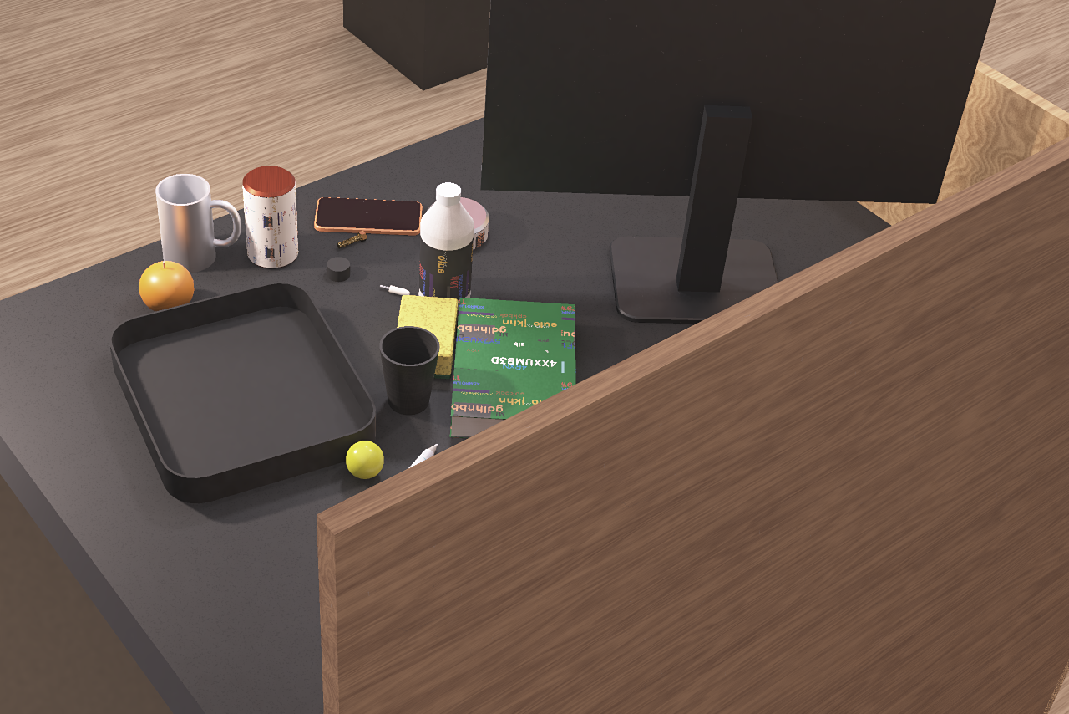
Which is closer to the camera if you compare the cup @ (408, 367) and the phone @ (368, 216)?

The cup

Camera distance of the bottle @ (446, 247)? [feet]

6.4 feet

Depth estimate for pixel (650, 519), please. [feet]

3.9 feet

